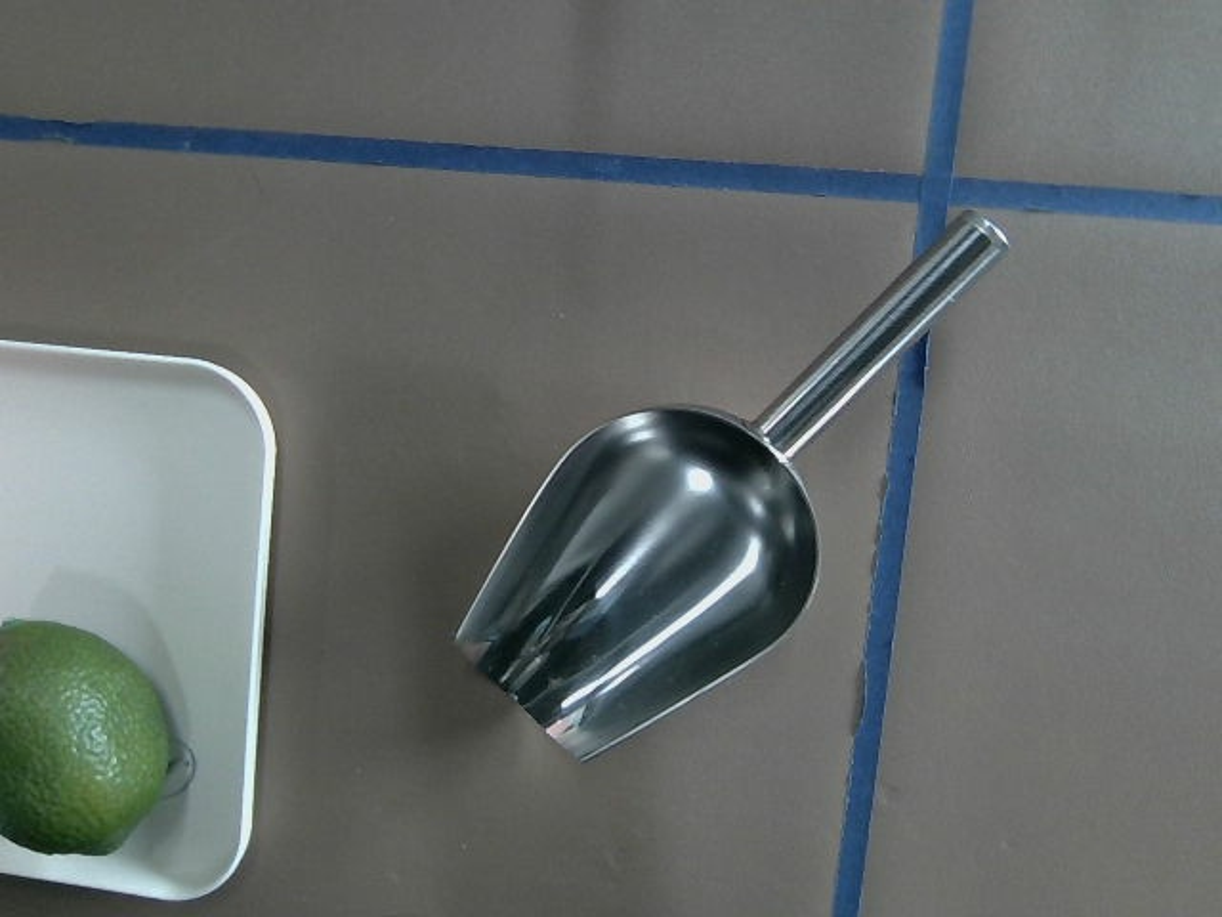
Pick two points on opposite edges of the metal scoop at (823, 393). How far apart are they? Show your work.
Real span: about 23.3 cm
Opposite edges: (518, 699), (992, 225)
Apparent span = sqrt((992 - 518)^2 + (699 - 225)^2) = 670 px
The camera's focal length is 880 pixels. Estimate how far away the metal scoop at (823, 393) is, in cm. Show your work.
Depth = focal length * real span / apparent span = 880 * 23.3 / 670 = 30.6 cm
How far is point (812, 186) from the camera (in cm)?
32.5
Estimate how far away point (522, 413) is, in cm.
34.4
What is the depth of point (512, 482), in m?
0.347
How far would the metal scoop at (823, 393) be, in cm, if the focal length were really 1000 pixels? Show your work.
Depth = focal length * real span / apparent span = 1000 * 23.3 / 670 = 34.8 cm
